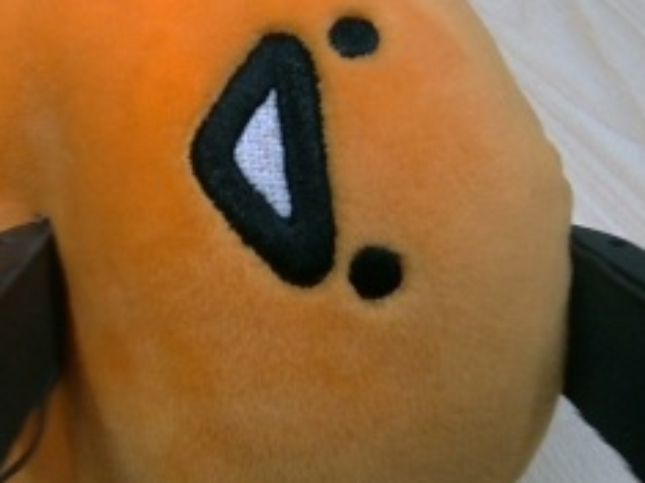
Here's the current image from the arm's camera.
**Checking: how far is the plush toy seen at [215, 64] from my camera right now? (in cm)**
Somewhere near 7.1cm.

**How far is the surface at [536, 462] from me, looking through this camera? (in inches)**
That's 6.1in.

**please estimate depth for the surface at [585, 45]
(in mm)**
Roughly 209mm from the viewpoint.

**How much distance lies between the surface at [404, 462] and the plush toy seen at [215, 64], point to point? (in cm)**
Roughly 5.4cm.

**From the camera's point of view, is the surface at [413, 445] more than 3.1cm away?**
yes

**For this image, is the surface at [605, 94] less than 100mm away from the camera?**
no

